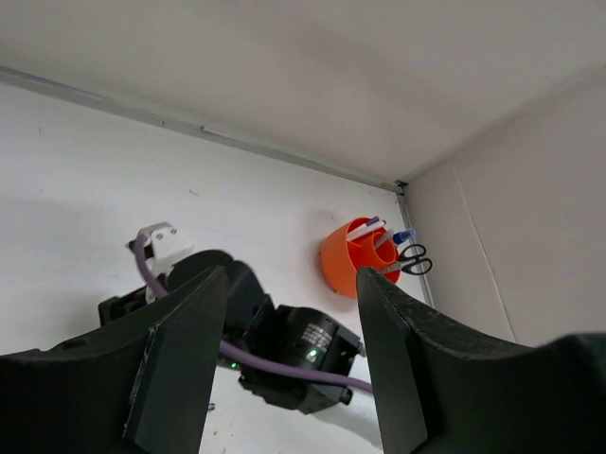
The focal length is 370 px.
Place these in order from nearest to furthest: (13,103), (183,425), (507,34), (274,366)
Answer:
1. (183,425)
2. (274,366)
3. (13,103)
4. (507,34)

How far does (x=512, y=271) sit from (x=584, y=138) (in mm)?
310

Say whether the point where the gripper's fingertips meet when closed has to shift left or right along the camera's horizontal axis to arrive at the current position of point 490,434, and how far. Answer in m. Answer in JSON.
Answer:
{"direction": "right", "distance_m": 0.031}

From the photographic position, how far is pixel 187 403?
98 mm

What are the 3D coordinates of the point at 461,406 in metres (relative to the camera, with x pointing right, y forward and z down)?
(0.024, 0.056, 0.027)

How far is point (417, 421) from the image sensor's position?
0.07 m

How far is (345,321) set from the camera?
72.5cm

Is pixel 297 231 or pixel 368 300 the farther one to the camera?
pixel 297 231

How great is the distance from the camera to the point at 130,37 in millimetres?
506

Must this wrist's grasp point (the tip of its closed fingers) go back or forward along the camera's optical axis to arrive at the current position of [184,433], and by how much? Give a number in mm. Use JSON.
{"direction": "back", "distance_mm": 54}

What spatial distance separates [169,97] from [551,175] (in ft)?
2.57

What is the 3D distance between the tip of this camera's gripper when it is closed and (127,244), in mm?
317

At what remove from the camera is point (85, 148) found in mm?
545

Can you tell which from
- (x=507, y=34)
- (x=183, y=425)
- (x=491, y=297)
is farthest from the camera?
(x=491, y=297)

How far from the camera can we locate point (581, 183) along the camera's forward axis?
74.3cm

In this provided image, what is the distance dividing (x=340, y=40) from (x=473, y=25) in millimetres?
216

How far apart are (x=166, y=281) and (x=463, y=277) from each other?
0.80m

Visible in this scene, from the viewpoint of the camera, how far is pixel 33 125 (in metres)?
0.51

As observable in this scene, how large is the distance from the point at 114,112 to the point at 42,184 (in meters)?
0.17

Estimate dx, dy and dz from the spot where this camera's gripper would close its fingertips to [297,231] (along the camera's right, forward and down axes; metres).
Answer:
(-0.010, 0.593, -0.018)

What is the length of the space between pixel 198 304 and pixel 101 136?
22.28 inches

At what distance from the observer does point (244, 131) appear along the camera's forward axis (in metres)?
0.73

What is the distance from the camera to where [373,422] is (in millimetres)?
317

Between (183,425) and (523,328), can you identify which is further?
(523,328)

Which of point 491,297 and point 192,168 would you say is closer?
point 192,168

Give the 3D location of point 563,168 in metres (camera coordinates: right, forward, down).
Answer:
(0.543, 0.771, -0.134)

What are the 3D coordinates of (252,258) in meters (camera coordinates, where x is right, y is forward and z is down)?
(-0.093, 0.650, 0.046)
